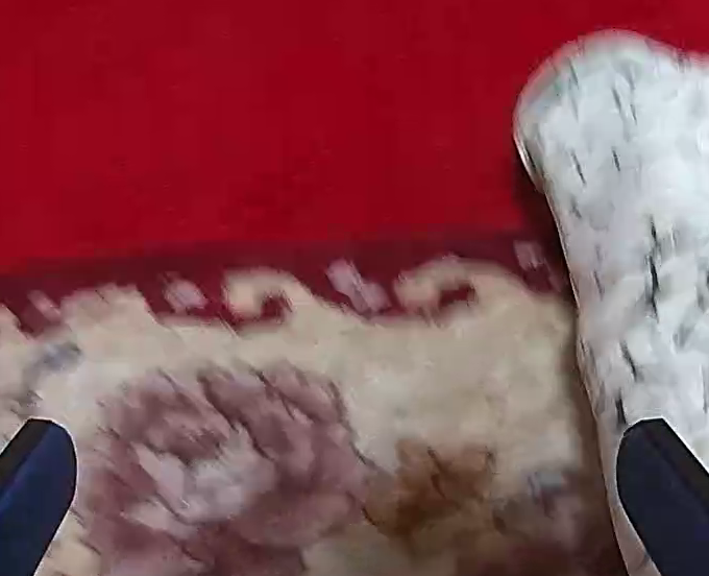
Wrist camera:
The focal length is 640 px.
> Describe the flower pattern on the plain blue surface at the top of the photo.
The surface at the top is red, not blue, and it has no flower pattern.
> Tell me the distance between the camera and the spot at pixel (681, 511).
9 centimeters.
> Need to know how much deeper the spot at pixel (419, 206) is than the spot at pixel (78, 376).
10 centimeters.
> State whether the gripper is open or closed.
It is open
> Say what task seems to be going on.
Unclear, perhaps moving over a patterned rug
> For this image, determine the depth of the spot at pixel (424, 86).
41 centimeters.
> Which of the two, the spot @ (239, 512) or the spot at pixel (184, 382), is further from the camera?
The spot at pixel (184, 382).
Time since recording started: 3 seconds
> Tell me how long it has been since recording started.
It has been 3 seconds since recording started.
